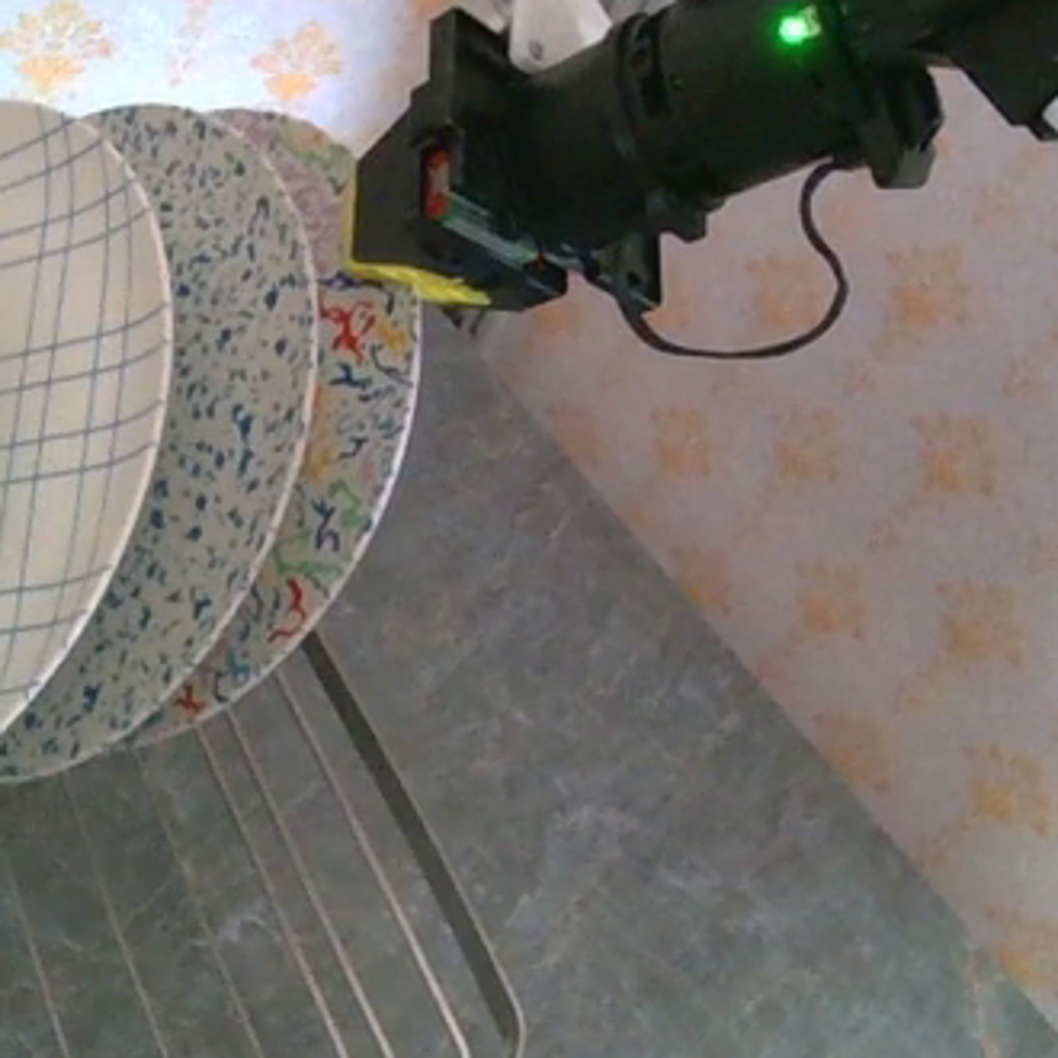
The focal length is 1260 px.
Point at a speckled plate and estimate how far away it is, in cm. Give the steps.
Location: (238, 424)
Opposite edges: (113, 740), (229, 133)
Span in the image = sqrt((229 - 113)^2 + (740 - 133)^2) = 618 px
Physical span: about 21.2 cm
Depth = focal length * physical span / span in the image = 1260 * 21.2 / 618 = 43.2 cm
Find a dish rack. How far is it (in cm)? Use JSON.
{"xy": [238, 979], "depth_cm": 47.2}
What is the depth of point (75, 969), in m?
0.449
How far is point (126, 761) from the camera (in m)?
0.518
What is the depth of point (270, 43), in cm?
68.1
